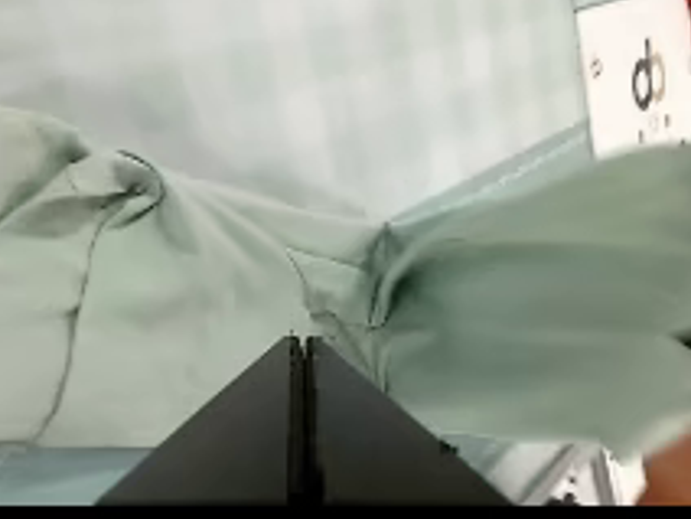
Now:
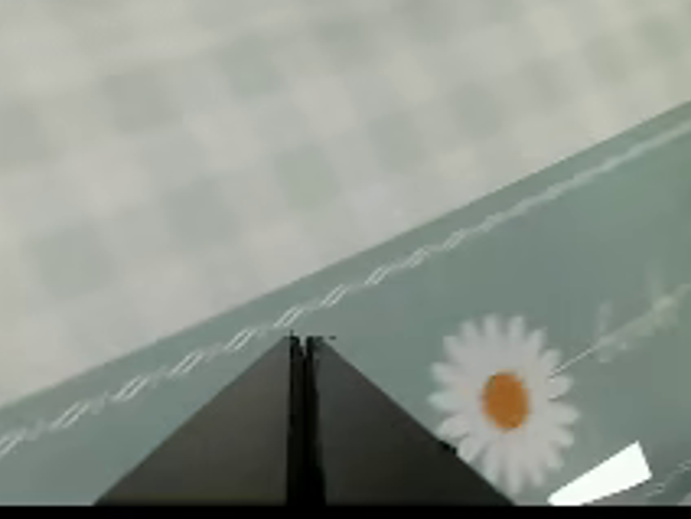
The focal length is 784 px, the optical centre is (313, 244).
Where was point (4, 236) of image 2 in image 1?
out of view
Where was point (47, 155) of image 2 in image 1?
out of view
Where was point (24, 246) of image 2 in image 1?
out of view
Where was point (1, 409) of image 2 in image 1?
out of view
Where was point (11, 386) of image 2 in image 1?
out of view
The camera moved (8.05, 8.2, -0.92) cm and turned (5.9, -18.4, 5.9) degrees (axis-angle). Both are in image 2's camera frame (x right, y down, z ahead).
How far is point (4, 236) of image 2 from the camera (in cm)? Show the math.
In image 1: out of view, so can't triangulate
Depth ≈ 40.2 cm
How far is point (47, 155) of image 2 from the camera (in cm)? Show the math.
In image 1: out of view, so can't triangulate
Depth ≈ 42.0 cm
